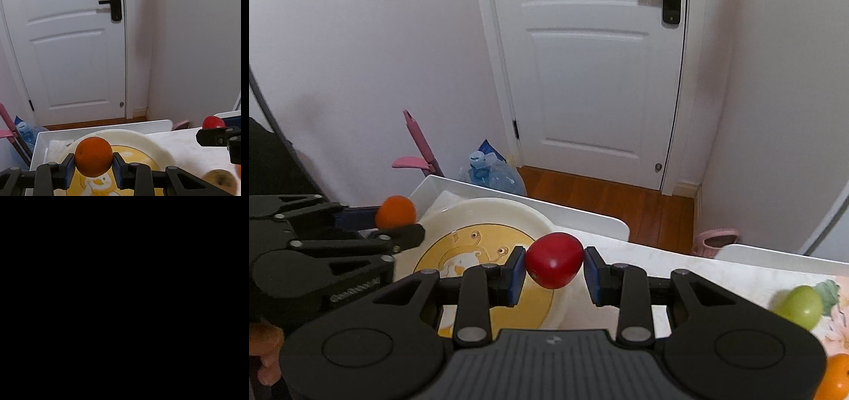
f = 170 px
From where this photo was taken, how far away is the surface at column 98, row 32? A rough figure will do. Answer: 104 cm
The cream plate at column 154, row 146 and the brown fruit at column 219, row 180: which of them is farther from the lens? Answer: the cream plate
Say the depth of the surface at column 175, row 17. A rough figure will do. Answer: 77 cm
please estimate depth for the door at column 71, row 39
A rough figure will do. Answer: 104 cm
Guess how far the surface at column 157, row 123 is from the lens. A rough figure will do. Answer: 34 cm
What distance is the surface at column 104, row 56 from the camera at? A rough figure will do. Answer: 115 cm
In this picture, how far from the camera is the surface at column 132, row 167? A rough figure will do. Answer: 10 cm
